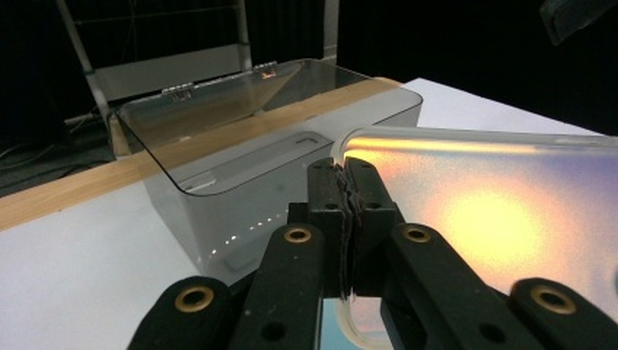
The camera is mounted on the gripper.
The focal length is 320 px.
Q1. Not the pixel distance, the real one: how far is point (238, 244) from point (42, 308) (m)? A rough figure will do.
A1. ~0.15 meters

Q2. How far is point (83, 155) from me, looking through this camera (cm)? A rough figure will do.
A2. ~159 centimeters

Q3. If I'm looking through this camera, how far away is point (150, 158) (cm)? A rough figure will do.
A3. ~21 centimeters

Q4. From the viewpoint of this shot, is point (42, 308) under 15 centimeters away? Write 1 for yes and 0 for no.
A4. 0

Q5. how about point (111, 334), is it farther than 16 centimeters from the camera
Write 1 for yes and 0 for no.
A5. 1

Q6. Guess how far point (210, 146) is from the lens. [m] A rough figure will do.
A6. ~0.38 meters

